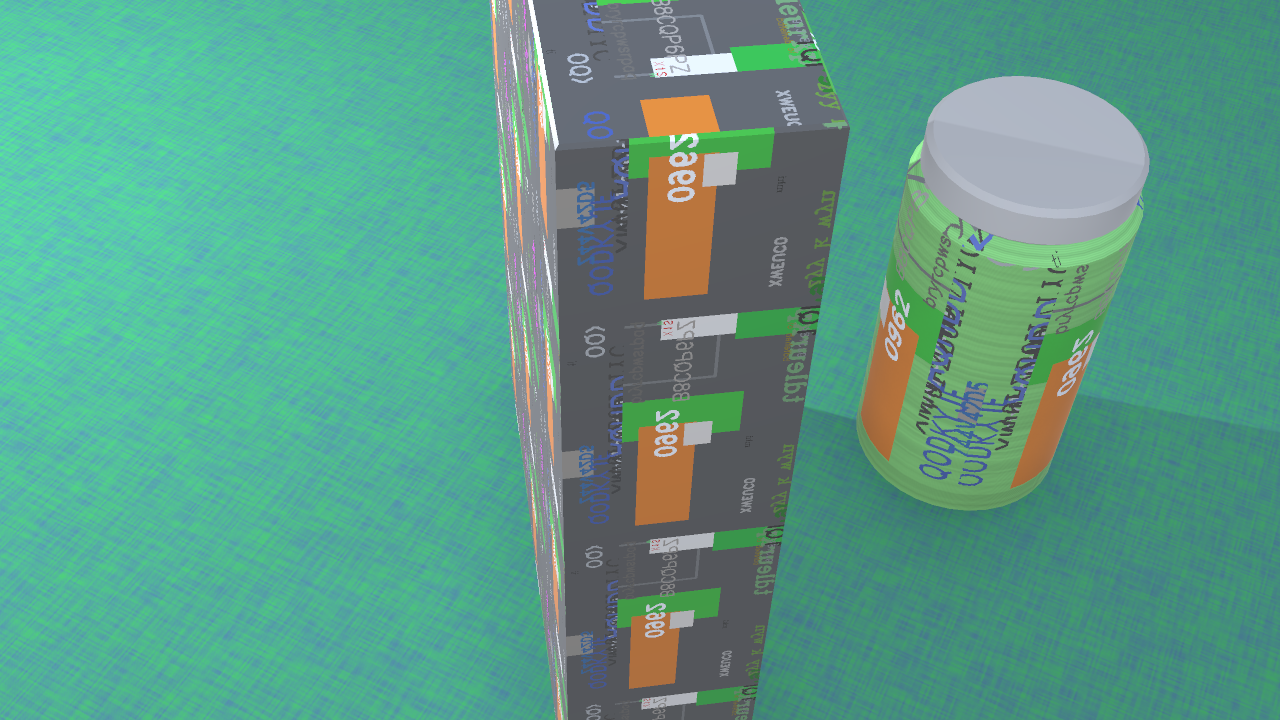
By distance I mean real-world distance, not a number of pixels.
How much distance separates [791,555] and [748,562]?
0.179m

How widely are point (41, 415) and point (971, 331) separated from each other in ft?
1.185

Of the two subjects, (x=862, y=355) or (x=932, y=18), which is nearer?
(x=862, y=355)

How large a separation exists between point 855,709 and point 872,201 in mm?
265

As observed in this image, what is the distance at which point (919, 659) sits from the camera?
515 millimetres

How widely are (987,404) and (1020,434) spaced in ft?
0.076

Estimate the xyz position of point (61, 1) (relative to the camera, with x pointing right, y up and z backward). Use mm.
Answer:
(-305, 189, -771)

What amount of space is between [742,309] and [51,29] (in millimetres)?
580

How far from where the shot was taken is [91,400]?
0.586 meters

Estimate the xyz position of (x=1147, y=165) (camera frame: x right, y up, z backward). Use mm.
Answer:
(161, 62, -465)

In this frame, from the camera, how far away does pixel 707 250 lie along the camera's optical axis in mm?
286

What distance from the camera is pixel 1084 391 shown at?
60.2 cm

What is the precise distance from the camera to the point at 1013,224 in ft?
1.483

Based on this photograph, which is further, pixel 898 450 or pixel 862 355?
pixel 862 355

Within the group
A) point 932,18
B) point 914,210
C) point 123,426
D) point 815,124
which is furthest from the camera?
point 932,18

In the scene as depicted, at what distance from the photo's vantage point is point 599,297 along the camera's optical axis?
291mm

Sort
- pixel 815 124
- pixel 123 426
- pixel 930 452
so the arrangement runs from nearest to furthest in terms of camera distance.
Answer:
pixel 815 124
pixel 930 452
pixel 123 426

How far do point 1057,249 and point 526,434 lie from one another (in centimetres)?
18.7

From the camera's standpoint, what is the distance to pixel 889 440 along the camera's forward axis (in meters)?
0.547

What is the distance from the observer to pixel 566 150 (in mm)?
262

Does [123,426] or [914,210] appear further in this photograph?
[123,426]

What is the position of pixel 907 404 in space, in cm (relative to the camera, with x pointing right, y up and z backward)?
(9.6, -1.6, -52.7)

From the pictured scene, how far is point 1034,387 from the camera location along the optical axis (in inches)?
19.77
